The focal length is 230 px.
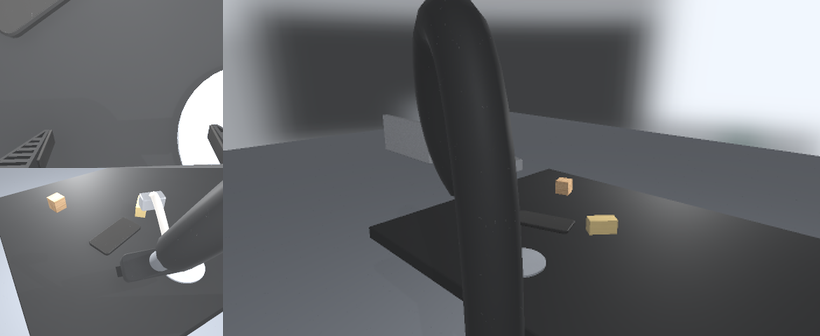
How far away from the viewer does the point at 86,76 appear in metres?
0.159

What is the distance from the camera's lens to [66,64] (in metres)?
0.160

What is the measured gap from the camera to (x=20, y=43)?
0.536 feet

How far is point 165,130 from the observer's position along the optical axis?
0.153 metres

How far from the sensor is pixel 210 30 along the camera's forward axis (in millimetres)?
154

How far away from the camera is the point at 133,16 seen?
159 millimetres
